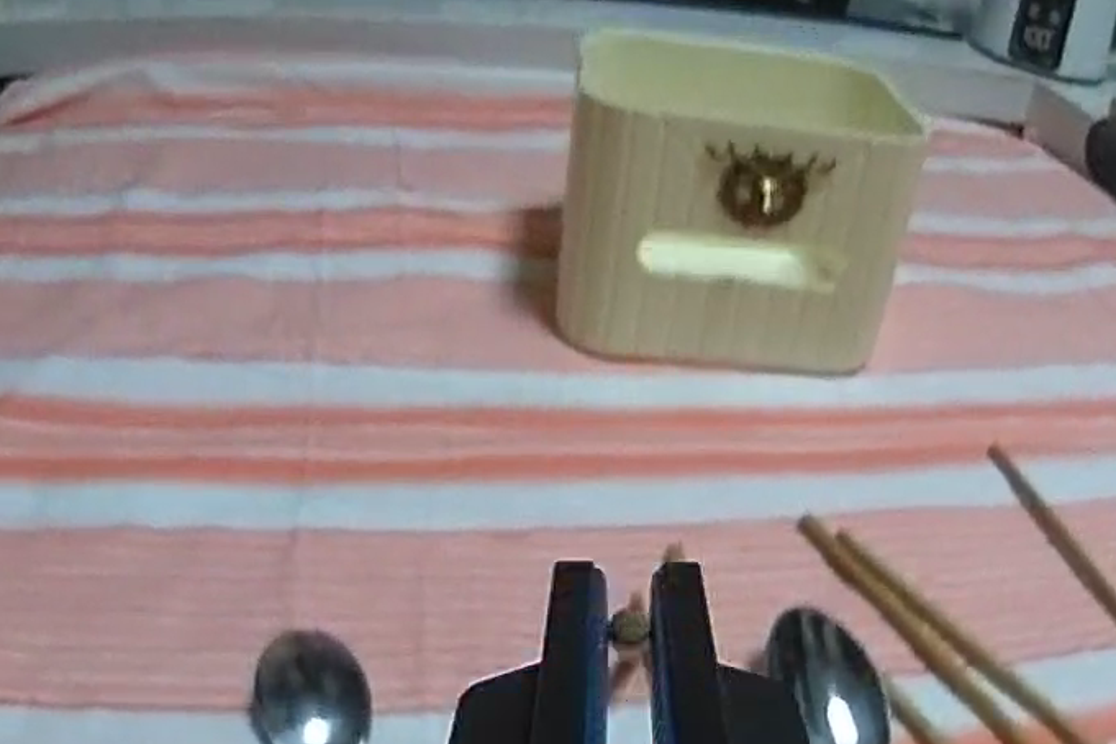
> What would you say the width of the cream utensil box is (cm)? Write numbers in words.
Sixteen centimetres
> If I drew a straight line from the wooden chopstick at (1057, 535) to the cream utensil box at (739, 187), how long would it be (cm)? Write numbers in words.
Twenty centimetres
